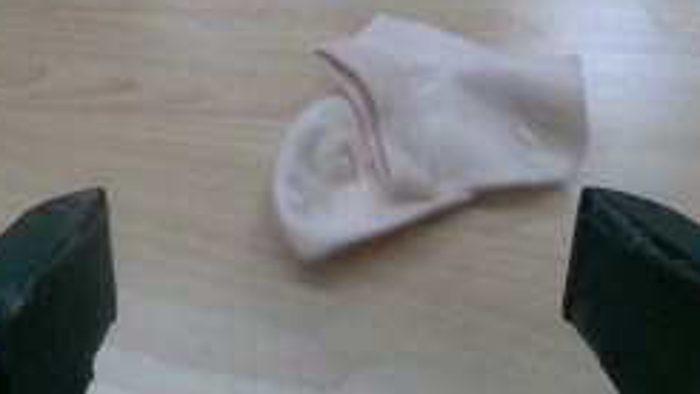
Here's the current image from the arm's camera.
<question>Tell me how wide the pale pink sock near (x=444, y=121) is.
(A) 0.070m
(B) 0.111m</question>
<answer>B</answer>
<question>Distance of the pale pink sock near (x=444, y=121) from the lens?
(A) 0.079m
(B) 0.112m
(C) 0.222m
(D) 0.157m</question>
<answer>C</answer>
